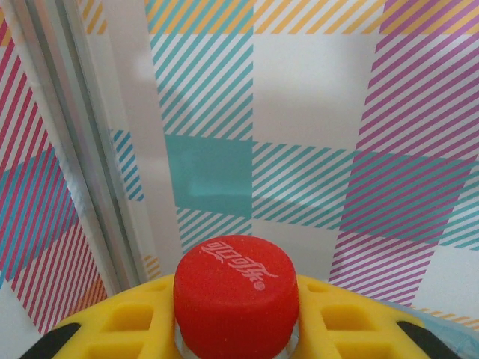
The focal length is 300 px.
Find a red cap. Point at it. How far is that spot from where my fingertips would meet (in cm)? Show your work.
Where the fingertips would meet: pixel (237, 291), depth ≈ 9.3 cm
Red cap: pixel (235, 288), depth ≈ 6.9 cm
Forward = object depth - fingertip depth = 6.9 - 9.3 = -2.4 cm
Right of the fingertips ≈ -0.1 cm
Down from the fingertips ≈ -1.0 cm
Distance = √(forward² + right² + down²) = √((-2.4)² + (-0.1)² + (-1.0)²) = 2.6 cm
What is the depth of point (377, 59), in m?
0.207
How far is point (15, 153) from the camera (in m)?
0.239
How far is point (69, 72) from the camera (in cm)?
24.6
